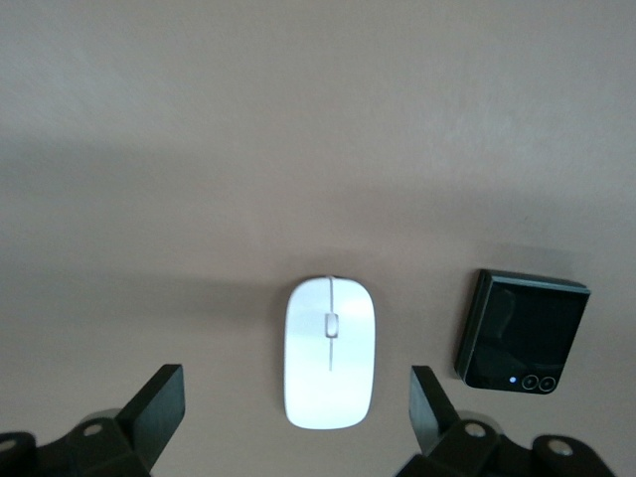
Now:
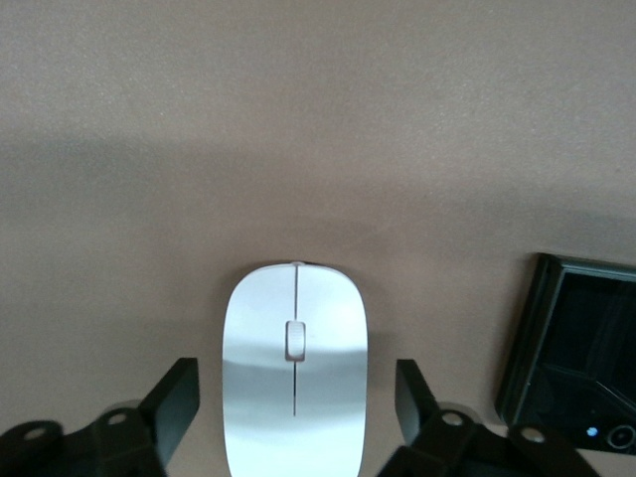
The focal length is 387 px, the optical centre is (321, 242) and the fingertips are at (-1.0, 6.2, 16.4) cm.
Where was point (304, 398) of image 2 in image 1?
[336, 360]
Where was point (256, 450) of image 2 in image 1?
[305, 394]
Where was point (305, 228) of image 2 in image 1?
[334, 254]
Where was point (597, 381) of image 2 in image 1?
[514, 348]
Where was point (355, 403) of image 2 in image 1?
[367, 363]
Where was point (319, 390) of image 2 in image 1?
[345, 355]
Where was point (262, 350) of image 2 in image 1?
[311, 331]
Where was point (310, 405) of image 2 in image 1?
[340, 365]
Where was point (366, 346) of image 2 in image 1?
[374, 329]
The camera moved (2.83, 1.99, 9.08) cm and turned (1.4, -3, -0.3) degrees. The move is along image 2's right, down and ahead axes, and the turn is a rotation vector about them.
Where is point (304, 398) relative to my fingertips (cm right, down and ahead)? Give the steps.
In image 1: (336, 360)
Lens distortion: small
Corrected for the turn = (336, 360) rotated by (-1.4, 3, 0.3) degrees = (356, 371)
Parallax in x = 356 − 304 = 52 px
Pixels from centre = 356 − 321 = 35 px
Depth = (focal length × move right − pixels from centre × move ahead) / parallax = (387 × 2.83 − 35 × 9.08) / 52 = (1095.21 − 317.8) / 52 = 777.41 / 52 = 15.0 cm
Right of the camera = (x − centre x) × depth / focal length = (304 − 321) × 15.0 / 387 = -0.7 cm
Down from the camera = (y − centre y) × depth / focal length = (398 − 242) × 15.0 / 387 = 6.0 cm
Offset = (right, down, depth) − fingertips = (-0.7, 6.0, 15.0) − (-1.0, 6.2, 16.4) = (0.3, -0.2, -1.4) cm
Between the fingers? yes
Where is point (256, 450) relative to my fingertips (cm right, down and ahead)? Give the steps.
In image 1: (305, 394)
Lens distortion: small
Corrected for the turn = (305, 394) rotated by (-1.4, 3, 0.3) degrees = (324, 405)
Parallax in x = 324 − 256 = 68 px
Pixels from centre = 324 − 321 = 3 px
Depth = (focal length × move right − pixels from centre × move ahead) / parallax = (387 × 2.83 − 3 × 9.08) / 68 = (1095.21 − 27.24) / 68 = 1067.97 / 68 = 15.7 cm
Right of the camera = (x − centre x) × depth / focal length = (256 − 321) × 15.7 / 387 = -2.6 cm
Down from the camera = (y − centre y) × depth / focal length = (450 − 242) × 15.7 / 387 = 8.4 cm
Offset = (right, down, depth) − fingertips = (-2.6, 8.4, 15.7) − (-1.0, 6.2, 16.4) = (-1.6, 2.2, -0.7) cm
Between the fingers? no
